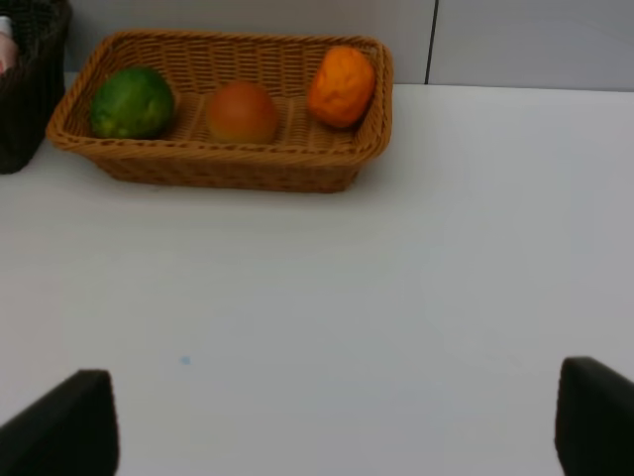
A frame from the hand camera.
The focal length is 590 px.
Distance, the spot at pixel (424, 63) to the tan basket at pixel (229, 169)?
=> ~0.277 meters
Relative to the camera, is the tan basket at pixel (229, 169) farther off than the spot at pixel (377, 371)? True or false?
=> true
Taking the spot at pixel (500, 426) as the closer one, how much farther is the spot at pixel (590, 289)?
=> ~0.079 meters
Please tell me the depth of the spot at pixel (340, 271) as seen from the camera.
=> ~0.493 meters
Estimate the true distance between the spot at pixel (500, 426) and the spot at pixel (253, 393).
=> ~0.167 meters
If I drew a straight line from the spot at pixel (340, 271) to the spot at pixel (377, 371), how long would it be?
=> ~0.098 meters
